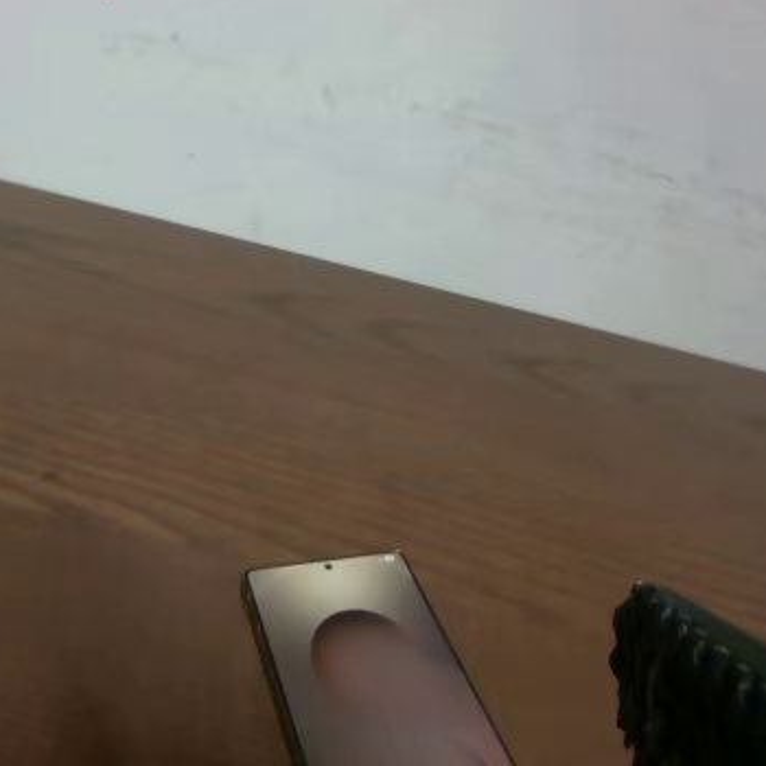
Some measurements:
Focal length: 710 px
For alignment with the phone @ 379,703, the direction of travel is right.
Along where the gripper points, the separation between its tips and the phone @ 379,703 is 4.4 inches.
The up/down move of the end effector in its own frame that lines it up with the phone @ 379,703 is 6.1 inches down.
